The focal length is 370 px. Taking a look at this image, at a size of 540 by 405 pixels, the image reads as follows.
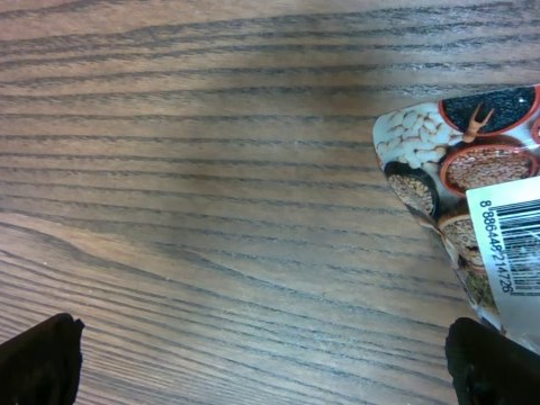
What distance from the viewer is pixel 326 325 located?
14.1cm

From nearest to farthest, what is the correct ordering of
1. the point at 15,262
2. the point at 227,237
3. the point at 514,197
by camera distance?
the point at 514,197
the point at 227,237
the point at 15,262

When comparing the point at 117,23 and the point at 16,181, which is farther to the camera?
the point at 16,181

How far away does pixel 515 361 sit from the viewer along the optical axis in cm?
7.0

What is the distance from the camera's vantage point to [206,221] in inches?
5.46

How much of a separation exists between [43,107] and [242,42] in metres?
0.08

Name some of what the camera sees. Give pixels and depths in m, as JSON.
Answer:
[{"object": "packet", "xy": [524, 169], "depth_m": 0.089}]

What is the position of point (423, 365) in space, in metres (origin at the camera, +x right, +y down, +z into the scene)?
(0.058, 0.061, 0.137)

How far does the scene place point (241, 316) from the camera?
147 millimetres

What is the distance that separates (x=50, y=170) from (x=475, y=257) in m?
0.15

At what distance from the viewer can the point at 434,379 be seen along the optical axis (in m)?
0.14

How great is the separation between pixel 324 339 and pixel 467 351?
65 mm

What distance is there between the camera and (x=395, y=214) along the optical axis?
0.12 m

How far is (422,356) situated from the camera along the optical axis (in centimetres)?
13.6

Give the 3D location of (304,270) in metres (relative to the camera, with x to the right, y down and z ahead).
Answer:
(0.013, 0.025, 0.136)

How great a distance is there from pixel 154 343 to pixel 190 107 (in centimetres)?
10.3

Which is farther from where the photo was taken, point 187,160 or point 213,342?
point 213,342

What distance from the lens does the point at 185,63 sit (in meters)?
0.12
